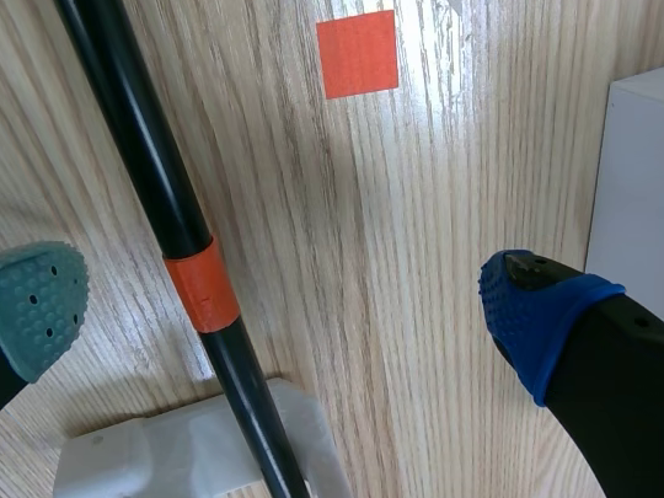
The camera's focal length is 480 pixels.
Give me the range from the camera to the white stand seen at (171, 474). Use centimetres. 14.7 centimetres
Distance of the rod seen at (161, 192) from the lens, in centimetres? 10.3 centimetres
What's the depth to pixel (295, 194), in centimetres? 13.9 centimetres
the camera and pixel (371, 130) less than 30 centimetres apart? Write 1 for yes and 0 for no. 1
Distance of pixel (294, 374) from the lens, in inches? 7.0 inches
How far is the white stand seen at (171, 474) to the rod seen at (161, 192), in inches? 3.7 inches
